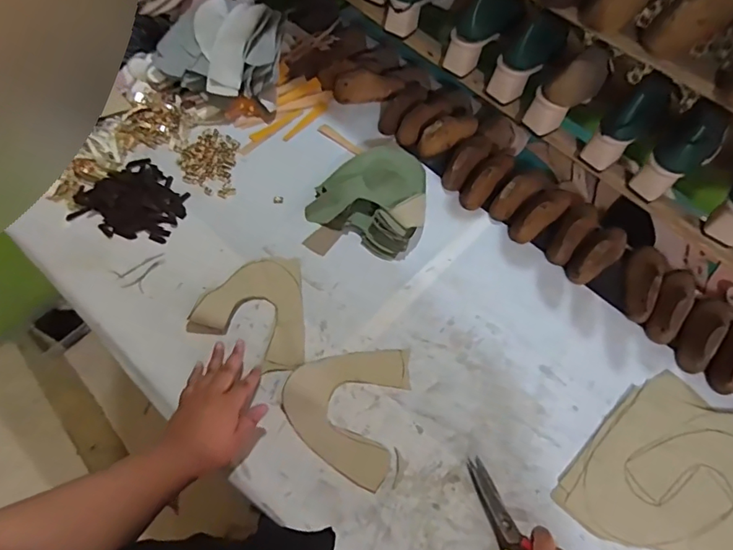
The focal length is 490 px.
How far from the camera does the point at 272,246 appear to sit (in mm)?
797

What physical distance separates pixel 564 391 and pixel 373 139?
1.755 ft

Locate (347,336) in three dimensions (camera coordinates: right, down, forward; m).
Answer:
(-0.028, 0.090, 0.726)

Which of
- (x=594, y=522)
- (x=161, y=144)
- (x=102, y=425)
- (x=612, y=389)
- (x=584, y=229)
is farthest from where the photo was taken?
(x=102, y=425)

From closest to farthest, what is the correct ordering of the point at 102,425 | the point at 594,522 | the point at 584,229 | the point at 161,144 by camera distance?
the point at 594,522 → the point at 584,229 → the point at 161,144 → the point at 102,425

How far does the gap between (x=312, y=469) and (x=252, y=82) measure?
66.3 cm

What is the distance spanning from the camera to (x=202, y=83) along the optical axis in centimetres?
90.7

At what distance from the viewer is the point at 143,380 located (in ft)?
2.287

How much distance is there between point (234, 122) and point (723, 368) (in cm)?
88.6

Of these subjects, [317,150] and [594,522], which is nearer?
[594,522]

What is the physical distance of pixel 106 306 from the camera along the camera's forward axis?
72.6 centimetres

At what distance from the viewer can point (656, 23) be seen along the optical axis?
1.943 feet

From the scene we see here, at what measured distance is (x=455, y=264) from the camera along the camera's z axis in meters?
0.793

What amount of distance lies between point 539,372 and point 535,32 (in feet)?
1.651

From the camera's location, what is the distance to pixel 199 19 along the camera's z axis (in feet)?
2.946

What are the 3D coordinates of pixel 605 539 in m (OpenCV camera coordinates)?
(0.293, 0.324, 0.607)

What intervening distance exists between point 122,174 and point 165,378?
379 millimetres

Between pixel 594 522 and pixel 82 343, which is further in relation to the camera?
pixel 82 343

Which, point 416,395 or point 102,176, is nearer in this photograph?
point 416,395

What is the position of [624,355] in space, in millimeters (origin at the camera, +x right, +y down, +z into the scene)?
(378, 118, 726)

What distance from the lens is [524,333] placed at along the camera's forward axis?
2.409 ft

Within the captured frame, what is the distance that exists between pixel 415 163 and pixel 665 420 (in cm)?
52.5

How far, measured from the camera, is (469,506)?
0.618 m
